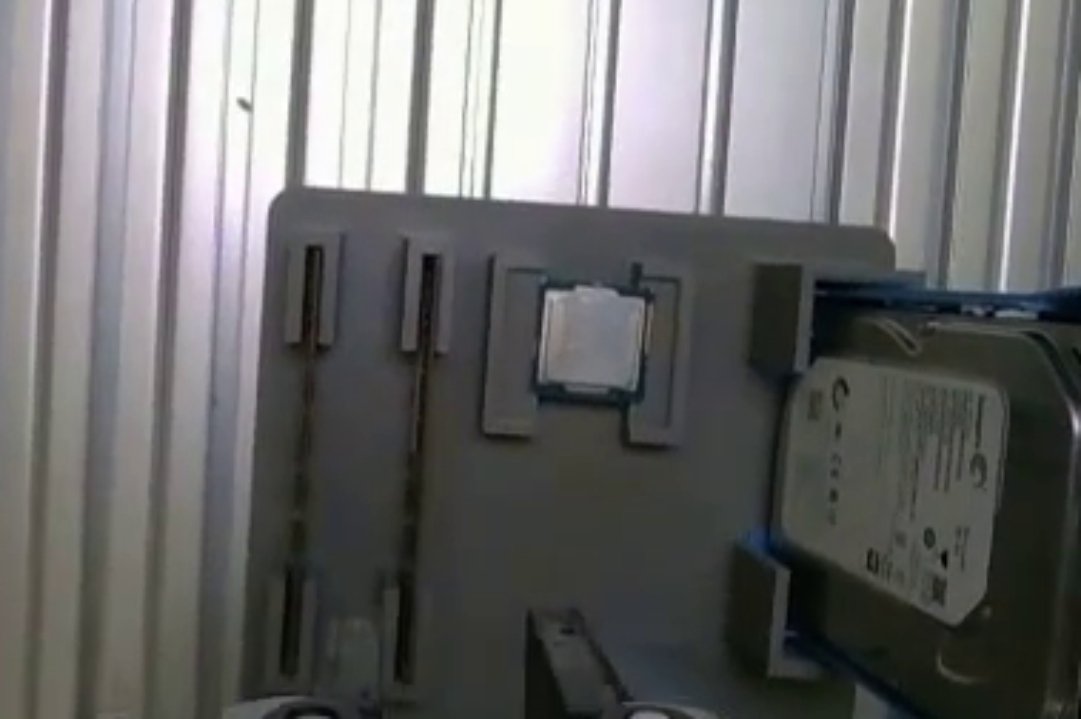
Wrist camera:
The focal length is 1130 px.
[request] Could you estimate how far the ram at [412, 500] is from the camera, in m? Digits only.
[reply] 0.363
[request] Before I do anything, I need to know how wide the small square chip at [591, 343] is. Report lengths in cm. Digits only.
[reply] 3.3
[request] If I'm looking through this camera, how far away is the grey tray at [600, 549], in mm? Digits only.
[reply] 369
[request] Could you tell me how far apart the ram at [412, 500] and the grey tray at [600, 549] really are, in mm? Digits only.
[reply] 64
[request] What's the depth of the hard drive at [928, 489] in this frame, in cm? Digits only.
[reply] 27.8
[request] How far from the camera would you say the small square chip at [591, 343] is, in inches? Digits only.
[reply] 14.0
